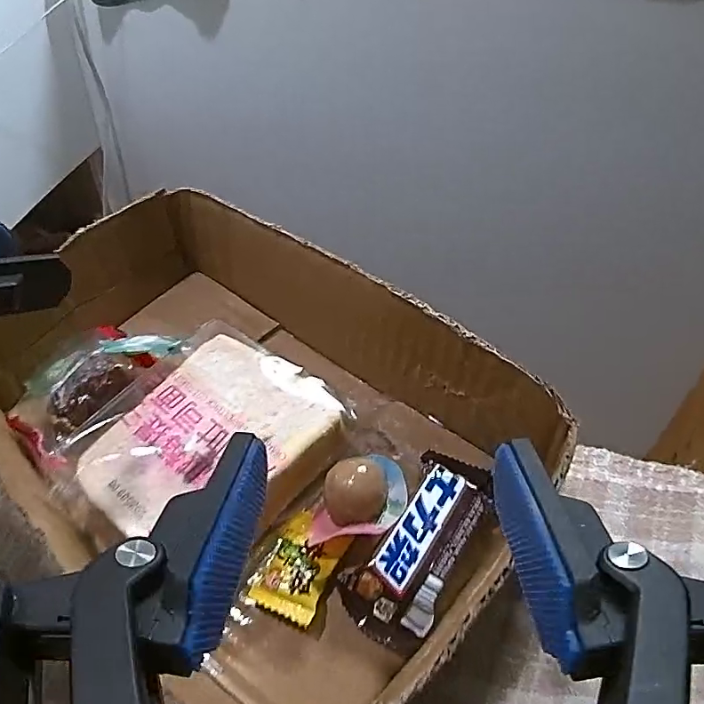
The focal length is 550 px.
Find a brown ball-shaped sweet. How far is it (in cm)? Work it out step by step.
Location: (355, 487)
Opposite edges: (324, 491), (387, 491)
Size in pixels = 387 - 324 = 63 px
Real size: about 2.5 cm
Distance = focal length * real size / size in pixels = 550 * 2.5 / 63 = 21.8 cm
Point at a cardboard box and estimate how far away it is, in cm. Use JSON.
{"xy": [172, 263], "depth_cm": 32.4}
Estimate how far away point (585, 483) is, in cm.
23.8
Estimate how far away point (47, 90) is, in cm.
60.9
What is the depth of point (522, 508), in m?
0.095
